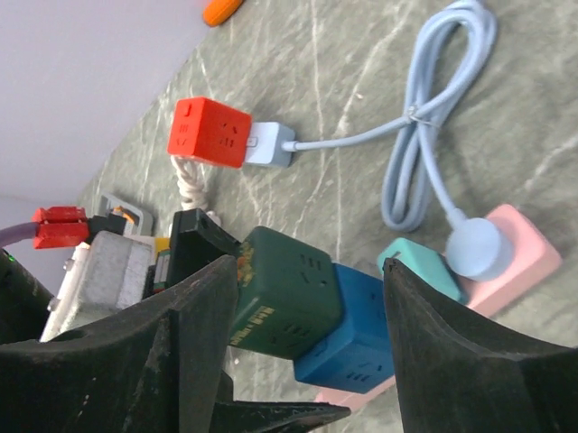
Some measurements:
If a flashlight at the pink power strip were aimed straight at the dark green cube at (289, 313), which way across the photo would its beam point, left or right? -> left
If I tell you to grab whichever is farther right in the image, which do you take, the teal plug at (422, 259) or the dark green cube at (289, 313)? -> the teal plug
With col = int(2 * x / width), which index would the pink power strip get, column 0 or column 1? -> column 1
